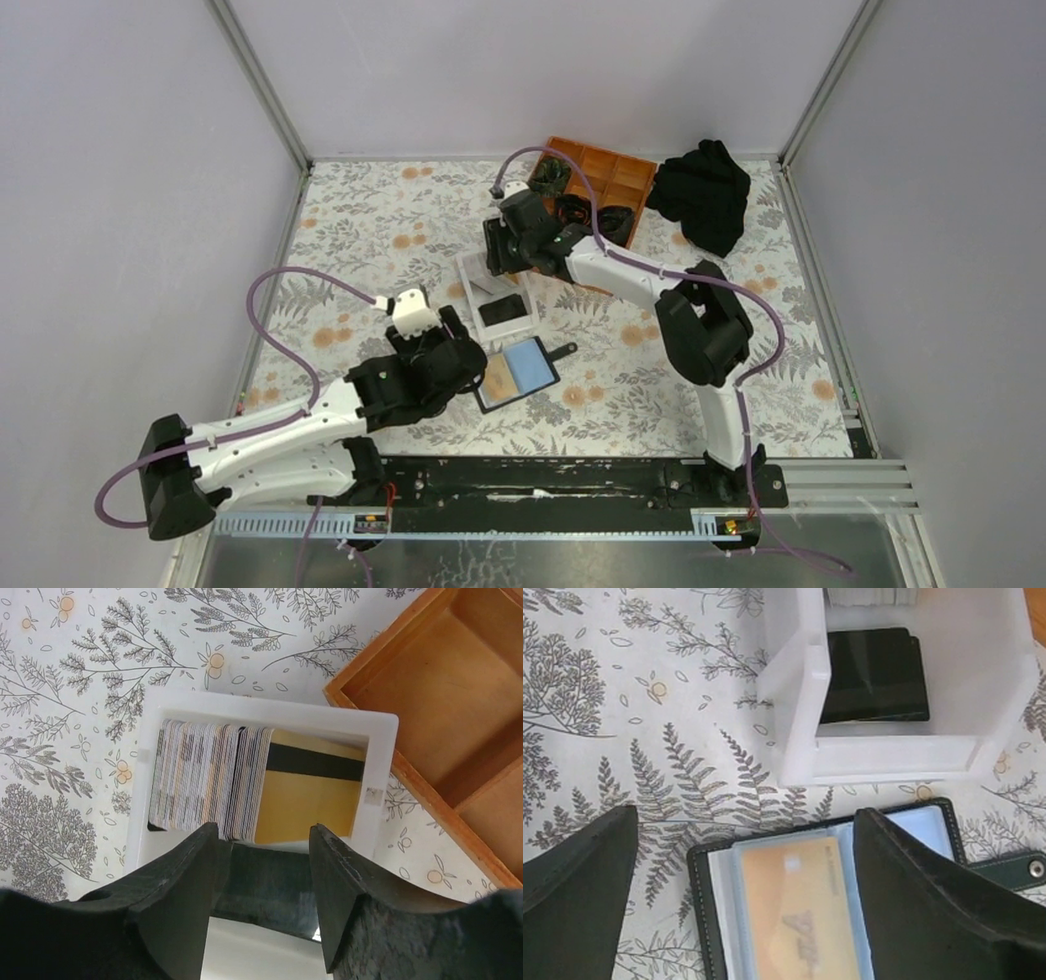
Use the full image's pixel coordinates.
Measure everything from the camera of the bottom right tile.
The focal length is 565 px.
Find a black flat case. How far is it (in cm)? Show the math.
Position in the image: (872, 673)
Opposite edges: (872, 629), (875, 721)
Apparent span = √((875 - 872)² + (721 - 629)²) = 92 px
Actual span ≈ 5.5 cm
Distance = focal length × actual span / apparent span = 565 × 5.5 / 92 = 33.8 cm
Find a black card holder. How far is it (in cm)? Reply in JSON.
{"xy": [715, 954], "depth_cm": 26.7}
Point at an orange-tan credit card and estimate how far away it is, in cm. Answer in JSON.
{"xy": [800, 944], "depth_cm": 27.4}
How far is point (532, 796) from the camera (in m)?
0.268
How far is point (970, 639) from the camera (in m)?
0.300
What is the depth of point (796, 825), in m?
0.302
